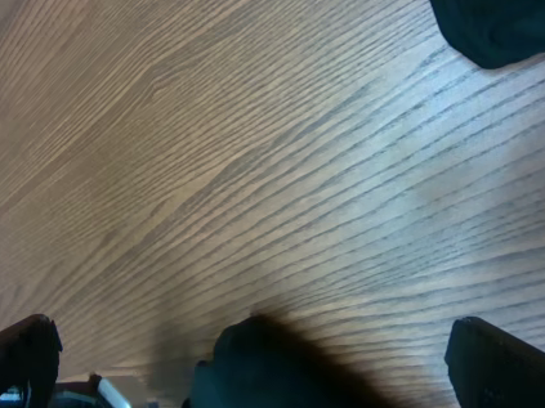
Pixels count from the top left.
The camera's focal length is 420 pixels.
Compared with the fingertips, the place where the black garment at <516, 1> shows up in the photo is higher.
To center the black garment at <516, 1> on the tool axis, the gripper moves 120 millimeters right and 69 millimeters up.
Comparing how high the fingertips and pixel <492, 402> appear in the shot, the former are higher.
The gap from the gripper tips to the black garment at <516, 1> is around 194 millimeters.
